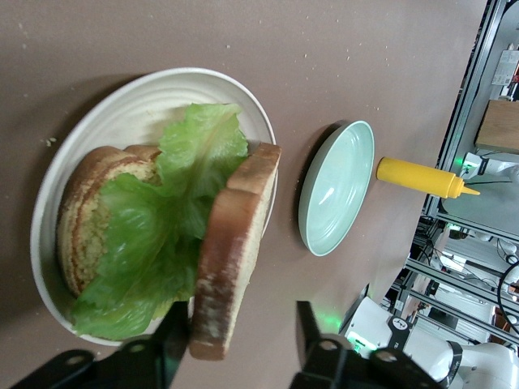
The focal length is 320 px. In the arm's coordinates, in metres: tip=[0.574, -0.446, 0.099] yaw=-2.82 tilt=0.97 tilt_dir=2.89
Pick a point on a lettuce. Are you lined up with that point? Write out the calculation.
Lettuce: at (154, 234)
Where the gripper would land if lowered vertically: (160, 260)
Gap right in the image ≈ 0.000 m
Gap up in the image ≈ 0.021 m
Image right, in the arm's axes = (cos(yaw), sin(yaw)) = (cos(-2.82), sin(-2.82)) = (-0.949, -0.316)
Image up, in the arm's axes = (-sin(yaw), cos(yaw)) = (0.316, -0.949)
Move = gap right × image right + gap up × image up = 0.000 × (-0.949, -0.316) + 0.021 × (0.316, -0.949) = (0.007, -0.020) m
Goal = tip + move = (0.574, -0.446) + (0.007, -0.020) = (0.581, -0.466) m
Distance to move = √(0.007² + (-0.020)²) = 0.021 m
Lined up (within 0.02 m)? 0.021 ≥ 0.02, so no
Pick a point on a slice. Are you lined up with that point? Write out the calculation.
Slice: at (240, 206)
Where the gripper would land if lowered vertically: (160, 260)
Gap right in the image ≈ 0.006 m
Gap up in the image ≈ 0.065 m
Image right, in the arm's axes = (cos(yaw), sin(yaw)) = (cos(-2.82), sin(-2.82)) = (-0.949, -0.316)
Image up, in the arm's axes = (-sin(yaw), cos(yaw)) = (0.316, -0.949)
Move = gap right × image right + gap up × image up = 0.006 × (-0.949, -0.316) + 0.065 × (0.316, -0.949) = (0.015, -0.064) m
Goal = tip + move = (0.574, -0.446) + (0.015, -0.064) = (0.589, -0.510) m
Distance to move = √(0.015² + (-0.064)²) = 0.066 m
Lined up (within 0.02 m)? 0.066 ≥ 0.02, so no
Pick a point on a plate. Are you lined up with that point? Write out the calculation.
Plate: at (337, 177)
Where the gripper would land if lowered vertically: (160, 260)
Gap right in the image ≈ 0.321 m
Gap up in the image ≈ -0.085 m, ignoring height (the point only appears above the landing spot because of the viewpoint)
Image right, in the arm's axes = (cos(yaw), sin(yaw)) = (cos(-2.82), sin(-2.82)) = (-0.949, -0.316)
Image up, in the arm's axes = (-sin(yaw), cos(yaw)) = (0.316, -0.949)
Move = gap right × image right + gap up × image up = 0.321 × (-0.949, -0.316) + (-0.085) × (0.316, -0.949) = (-0.331, -0.021) m
Goal = tip + move = (0.574, -0.446) + (-0.331, -0.021) = (0.243, -0.467) m
Distance to move = √((-0.331)² + (-0.021)²) = 0.332 m
Lined up (within 0.02 m)? 0.332 ≥ 0.02, so no
